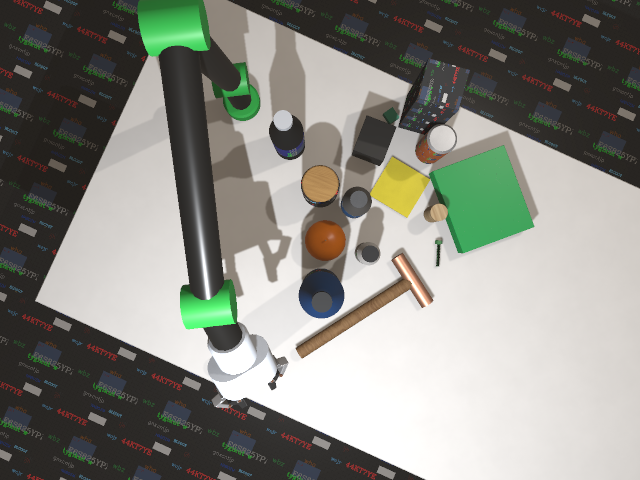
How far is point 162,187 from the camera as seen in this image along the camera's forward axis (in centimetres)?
115.6

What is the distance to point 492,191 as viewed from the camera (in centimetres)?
111.4

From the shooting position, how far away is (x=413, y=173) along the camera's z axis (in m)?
1.152

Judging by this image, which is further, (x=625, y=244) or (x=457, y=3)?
(x=457, y=3)

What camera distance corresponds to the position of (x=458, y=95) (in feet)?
3.059

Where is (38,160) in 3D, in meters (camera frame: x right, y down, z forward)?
(-0.929, -0.262, 1.937)

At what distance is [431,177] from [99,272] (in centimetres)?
67.7

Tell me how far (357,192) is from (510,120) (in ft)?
3.701

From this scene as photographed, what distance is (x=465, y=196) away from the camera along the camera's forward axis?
1.114m

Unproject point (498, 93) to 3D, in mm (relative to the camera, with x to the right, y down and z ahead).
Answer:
(591, -485, 1943)

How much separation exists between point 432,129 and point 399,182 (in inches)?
6.11

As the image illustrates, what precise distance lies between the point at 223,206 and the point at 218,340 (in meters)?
0.476

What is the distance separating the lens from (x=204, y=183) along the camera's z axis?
0.629m

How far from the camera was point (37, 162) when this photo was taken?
76.25 inches

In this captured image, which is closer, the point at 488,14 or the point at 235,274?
the point at 235,274

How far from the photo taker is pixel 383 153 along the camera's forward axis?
109.0cm

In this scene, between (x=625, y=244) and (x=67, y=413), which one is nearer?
(x=625, y=244)
